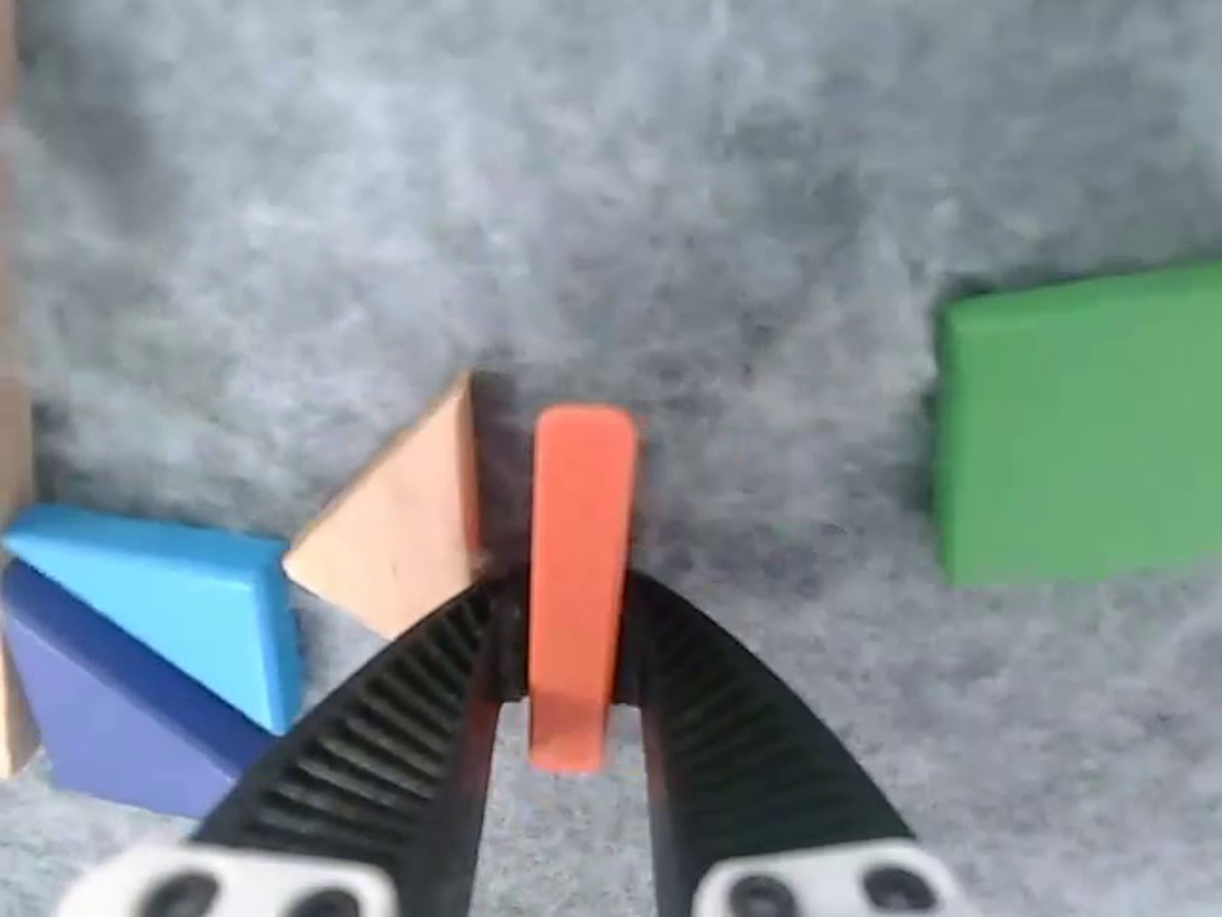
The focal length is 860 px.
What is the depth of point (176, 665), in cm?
12.5
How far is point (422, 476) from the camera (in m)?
0.10
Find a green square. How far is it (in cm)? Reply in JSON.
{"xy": [1079, 423], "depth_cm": 9.4}
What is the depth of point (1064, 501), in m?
0.10
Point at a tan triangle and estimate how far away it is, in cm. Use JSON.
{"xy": [398, 537], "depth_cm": 10.9}
